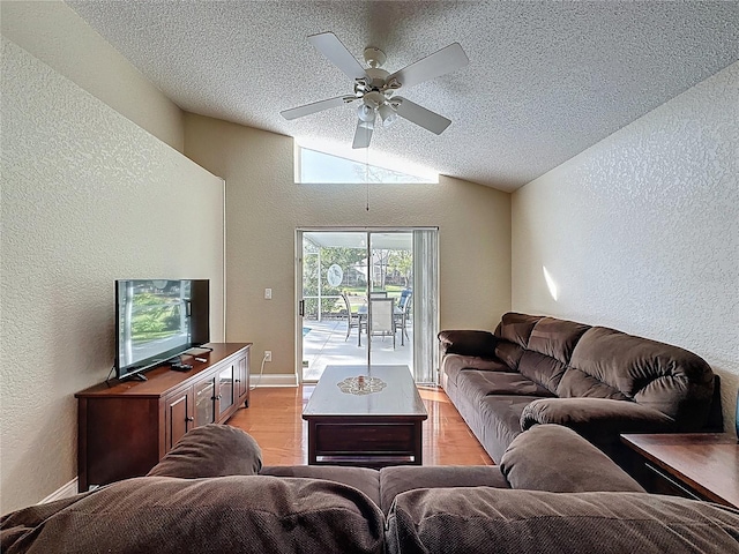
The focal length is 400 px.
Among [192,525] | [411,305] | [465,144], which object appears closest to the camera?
[192,525]

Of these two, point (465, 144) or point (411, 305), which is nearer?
point (465, 144)

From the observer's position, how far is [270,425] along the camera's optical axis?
3.77m

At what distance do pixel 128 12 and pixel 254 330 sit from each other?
3.38m

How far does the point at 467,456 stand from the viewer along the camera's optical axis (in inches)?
122

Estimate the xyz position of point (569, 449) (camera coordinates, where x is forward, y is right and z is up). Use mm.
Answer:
(1287, 641, -552)

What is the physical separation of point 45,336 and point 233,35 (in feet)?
7.65

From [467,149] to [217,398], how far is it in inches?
131

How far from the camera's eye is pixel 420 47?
8.45 feet

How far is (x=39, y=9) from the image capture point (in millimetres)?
2852

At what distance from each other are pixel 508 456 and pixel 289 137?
4.57 meters

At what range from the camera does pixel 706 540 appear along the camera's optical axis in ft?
2.00

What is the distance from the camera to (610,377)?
100.0 inches

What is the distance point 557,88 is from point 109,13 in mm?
3328

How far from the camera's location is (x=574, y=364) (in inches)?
119

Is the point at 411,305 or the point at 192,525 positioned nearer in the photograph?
the point at 192,525

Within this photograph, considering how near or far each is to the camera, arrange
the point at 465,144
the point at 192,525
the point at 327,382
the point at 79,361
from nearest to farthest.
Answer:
the point at 192,525
the point at 79,361
the point at 327,382
the point at 465,144

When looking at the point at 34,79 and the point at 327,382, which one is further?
the point at 327,382

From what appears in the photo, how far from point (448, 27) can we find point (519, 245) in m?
3.21

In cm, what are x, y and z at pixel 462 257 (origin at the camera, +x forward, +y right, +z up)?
(515, 119, 24)

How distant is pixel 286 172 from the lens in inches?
199

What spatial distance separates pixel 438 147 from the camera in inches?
164

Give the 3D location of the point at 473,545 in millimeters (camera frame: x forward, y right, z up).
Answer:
(627, 163, -419)
